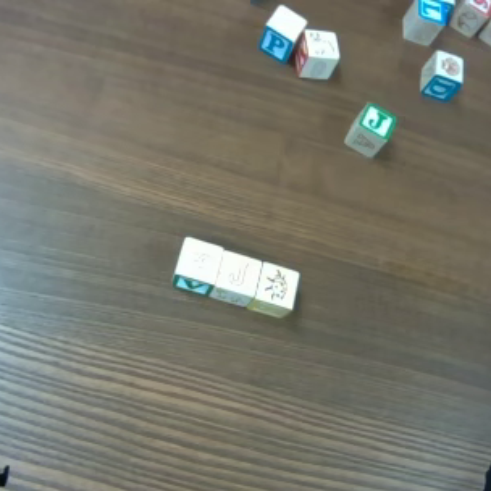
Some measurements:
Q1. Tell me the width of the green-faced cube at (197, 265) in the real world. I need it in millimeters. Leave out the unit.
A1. 29

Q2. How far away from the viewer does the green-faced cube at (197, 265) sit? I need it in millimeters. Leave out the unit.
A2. 379

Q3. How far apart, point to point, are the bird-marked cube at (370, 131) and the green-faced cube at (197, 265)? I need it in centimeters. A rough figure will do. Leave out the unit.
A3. 20

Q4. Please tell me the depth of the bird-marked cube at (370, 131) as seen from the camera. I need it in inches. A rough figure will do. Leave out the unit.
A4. 18

